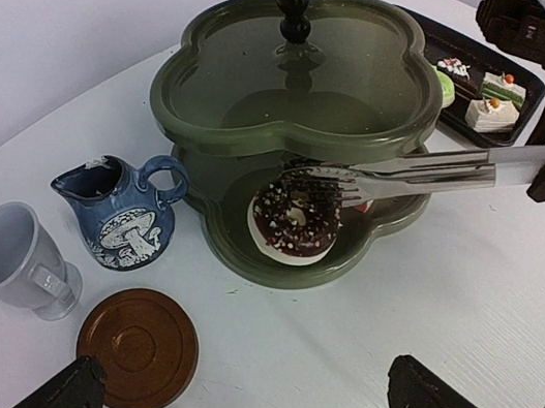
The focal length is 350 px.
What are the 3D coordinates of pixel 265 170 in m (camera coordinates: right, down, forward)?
(-0.007, -0.034, 0.366)

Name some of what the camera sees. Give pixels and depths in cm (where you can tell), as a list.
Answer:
- dark blue jug [125, 216]: 27.5 cm
- pale blue cup [11, 260]
- chocolate donut [295, 223]: 25.5 cm

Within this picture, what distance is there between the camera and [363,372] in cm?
25.0

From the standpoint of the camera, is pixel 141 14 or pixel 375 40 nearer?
pixel 375 40

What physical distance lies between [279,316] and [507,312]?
210mm

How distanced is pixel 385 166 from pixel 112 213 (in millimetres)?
211

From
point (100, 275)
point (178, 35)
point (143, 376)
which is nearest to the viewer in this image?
point (143, 376)

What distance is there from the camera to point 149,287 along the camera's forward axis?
302 millimetres

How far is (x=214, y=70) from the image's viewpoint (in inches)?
10.66

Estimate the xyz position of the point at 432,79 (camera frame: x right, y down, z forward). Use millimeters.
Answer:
(117, -89, 227)

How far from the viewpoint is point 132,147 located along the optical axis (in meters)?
0.412

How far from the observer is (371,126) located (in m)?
0.219

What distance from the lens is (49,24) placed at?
0.407m

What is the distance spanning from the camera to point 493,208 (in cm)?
32.9

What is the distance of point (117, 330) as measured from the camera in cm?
27.0

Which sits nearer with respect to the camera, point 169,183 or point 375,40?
point 375,40

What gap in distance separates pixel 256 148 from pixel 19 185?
14.88 inches

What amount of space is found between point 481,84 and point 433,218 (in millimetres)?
282
